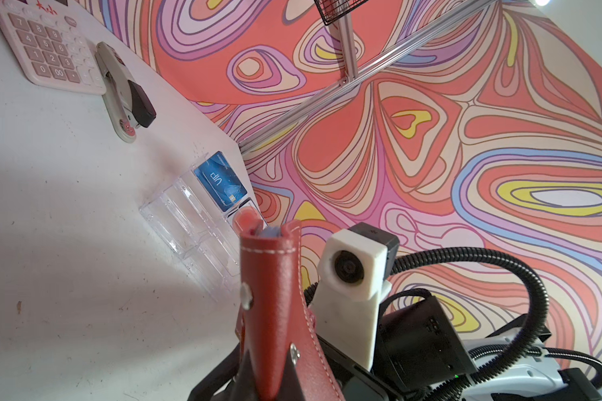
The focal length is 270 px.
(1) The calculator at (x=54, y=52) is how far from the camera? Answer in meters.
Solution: The calculator at (x=54, y=52) sits about 0.345 meters away.
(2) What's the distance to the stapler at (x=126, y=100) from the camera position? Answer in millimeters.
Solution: It's 416 millimeters away.
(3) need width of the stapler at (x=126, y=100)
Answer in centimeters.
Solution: My estimate is 5.8 centimeters.
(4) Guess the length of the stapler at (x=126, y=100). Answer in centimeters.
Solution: That's around 13.9 centimeters.
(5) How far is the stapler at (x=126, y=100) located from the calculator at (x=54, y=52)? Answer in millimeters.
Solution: Around 96 millimeters, point to point.
